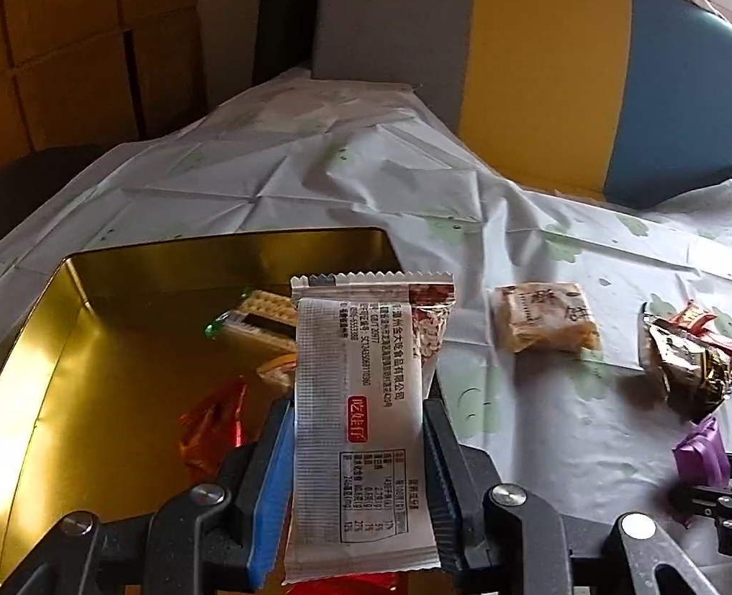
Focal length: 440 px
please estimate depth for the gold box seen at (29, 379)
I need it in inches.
Approx. 9.7 in.
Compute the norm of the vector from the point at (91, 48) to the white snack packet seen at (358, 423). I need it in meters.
Approx. 1.143 m.
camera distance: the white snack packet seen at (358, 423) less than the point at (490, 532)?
No.
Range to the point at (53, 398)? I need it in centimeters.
Approx. 26.3 cm.
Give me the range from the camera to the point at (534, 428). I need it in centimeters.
Approx. 27.0 cm.
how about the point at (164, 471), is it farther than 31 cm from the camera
No.
